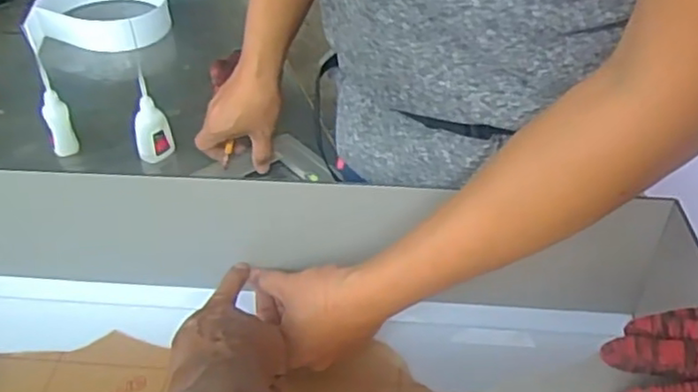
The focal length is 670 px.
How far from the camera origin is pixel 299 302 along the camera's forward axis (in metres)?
0.513

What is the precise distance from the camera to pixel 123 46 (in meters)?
0.992

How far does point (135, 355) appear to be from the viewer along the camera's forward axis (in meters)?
0.581

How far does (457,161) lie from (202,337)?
0.233 metres

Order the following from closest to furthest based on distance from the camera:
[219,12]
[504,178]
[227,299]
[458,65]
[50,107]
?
[504,178]
[458,65]
[227,299]
[50,107]
[219,12]

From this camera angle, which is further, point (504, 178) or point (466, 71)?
point (466, 71)

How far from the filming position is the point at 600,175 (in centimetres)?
38.1

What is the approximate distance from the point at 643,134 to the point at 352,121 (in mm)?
293

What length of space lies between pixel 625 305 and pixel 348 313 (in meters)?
0.264

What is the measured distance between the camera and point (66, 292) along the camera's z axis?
62.0 cm

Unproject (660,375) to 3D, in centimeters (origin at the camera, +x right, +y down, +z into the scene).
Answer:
(17.6, 10.2, 37.8)

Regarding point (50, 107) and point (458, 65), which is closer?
point (458, 65)

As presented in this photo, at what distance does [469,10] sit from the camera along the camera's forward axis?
434 millimetres

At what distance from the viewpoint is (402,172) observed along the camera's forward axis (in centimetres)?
56.4

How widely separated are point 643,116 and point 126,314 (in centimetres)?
47.6

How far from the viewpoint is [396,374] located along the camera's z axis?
57.0 cm

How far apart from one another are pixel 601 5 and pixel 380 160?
0.753 feet

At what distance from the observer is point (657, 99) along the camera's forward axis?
0.349 meters

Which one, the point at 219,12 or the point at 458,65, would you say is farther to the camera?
the point at 219,12

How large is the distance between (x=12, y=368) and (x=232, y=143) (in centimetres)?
32.8

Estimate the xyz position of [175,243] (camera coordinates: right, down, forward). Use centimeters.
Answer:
(-15.0, 4.1, 57.6)

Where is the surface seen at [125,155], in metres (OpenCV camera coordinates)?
(-0.274, -0.049, 0.815)

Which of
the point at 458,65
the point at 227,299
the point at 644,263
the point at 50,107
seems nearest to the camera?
the point at 458,65
